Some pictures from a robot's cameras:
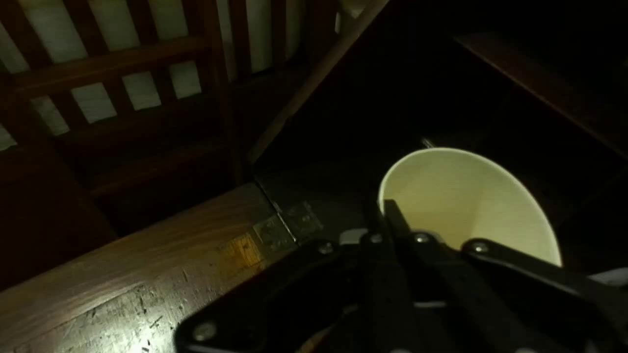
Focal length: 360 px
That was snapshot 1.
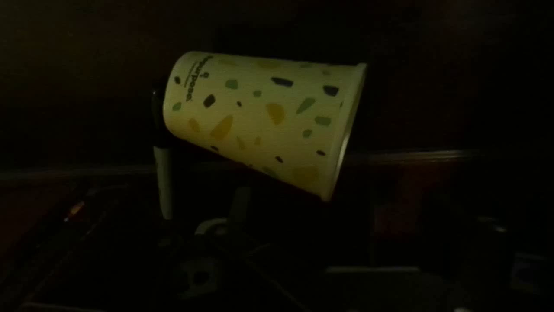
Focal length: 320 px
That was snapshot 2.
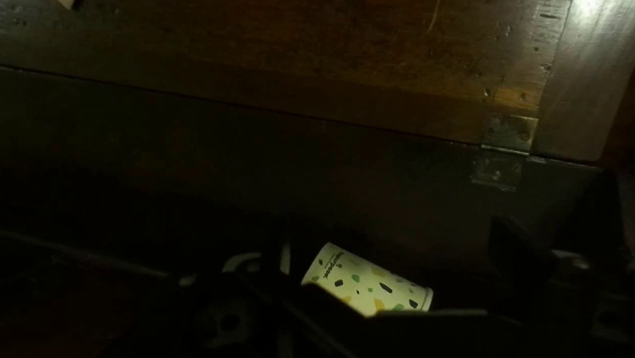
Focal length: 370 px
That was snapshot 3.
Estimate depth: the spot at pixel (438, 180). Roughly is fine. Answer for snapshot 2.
Along the camera's viewing axis, the spot at pixel (438, 180) is 11 in out.

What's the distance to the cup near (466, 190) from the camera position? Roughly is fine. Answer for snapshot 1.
Along the camera's viewing axis, the cup near (466, 190) is 8 in out.

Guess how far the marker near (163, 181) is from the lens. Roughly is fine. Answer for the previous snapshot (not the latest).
The marker near (163, 181) has a depth from the camera of 11 in.

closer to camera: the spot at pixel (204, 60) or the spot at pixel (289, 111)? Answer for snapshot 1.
Of the spot at pixel (204, 60) and the spot at pixel (289, 111), the camera is closer to the spot at pixel (289, 111).

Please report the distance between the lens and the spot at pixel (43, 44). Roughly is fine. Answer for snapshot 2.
The camera is separated from the spot at pixel (43, 44) by 10 in.

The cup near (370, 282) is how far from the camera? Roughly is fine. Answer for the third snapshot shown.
The cup near (370, 282) lies at roughly 13 in from the camera.

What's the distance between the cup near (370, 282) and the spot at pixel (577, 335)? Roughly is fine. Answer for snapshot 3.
The distance from the cup near (370, 282) to the spot at pixel (577, 335) is 11 in.

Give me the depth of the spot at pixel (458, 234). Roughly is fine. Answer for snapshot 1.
The distance from the camera to the spot at pixel (458, 234) comes out to 8 in.

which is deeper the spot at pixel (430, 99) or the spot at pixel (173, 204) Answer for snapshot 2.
Checking the spot at pixel (430, 99) against the spot at pixel (173, 204), the farther from the camera turns out to be the spot at pixel (173, 204).

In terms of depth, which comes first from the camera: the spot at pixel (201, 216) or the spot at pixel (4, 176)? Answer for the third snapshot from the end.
For the spot at pixel (201, 216) versus the spot at pixel (4, 176), closer to the camera is the spot at pixel (201, 216).

